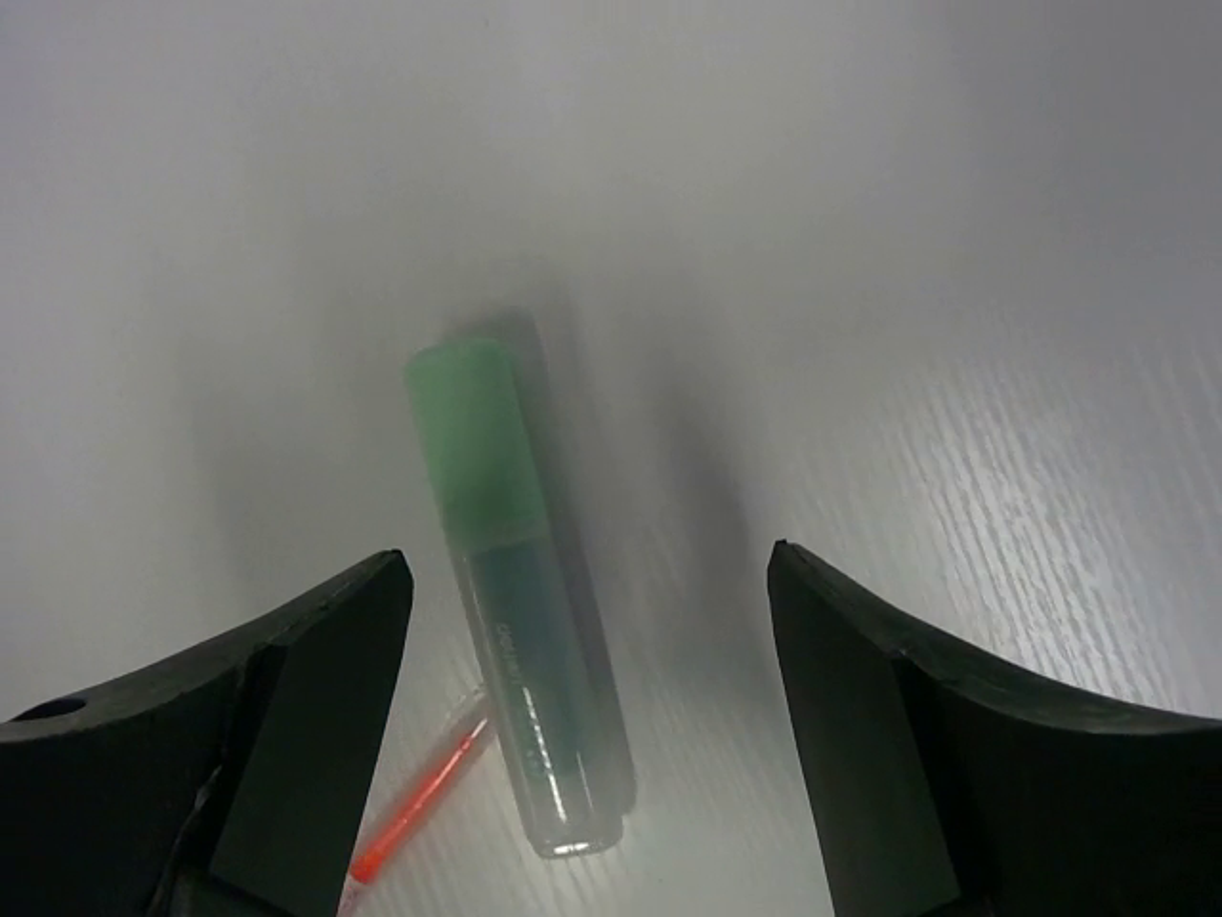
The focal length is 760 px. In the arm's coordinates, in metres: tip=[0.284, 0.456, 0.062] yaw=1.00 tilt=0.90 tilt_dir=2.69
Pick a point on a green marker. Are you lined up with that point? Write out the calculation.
Green marker: at (514, 650)
Going straight down, the gripper lands at: (609, 549)
Gap right in the image ~ -0.020 m
Gap up in the image ~ -0.021 m
Image right, in the arm's axes = (cos(yaw), sin(yaw)) = (cos(1.00), sin(1.00)) = (0.540, 0.841)
Image up, in the arm's axes = (-sin(yaw), cos(yaw)) = (-0.841, 0.540)
Move = gap right * image right + gap up * image up = -0.020 * (0.540, 0.841) + (-0.021) * (-0.841, 0.540) = (0.007, -0.028) m
New position = tip + move = (0.284, 0.456) + (0.007, -0.028) = (0.291, 0.428) m
Length of the move = sqrt(0.007**2 + (-0.028)**2) = 0.029 m
Lined up (within 0.02 m)? 0.029 >= 0.02, so no
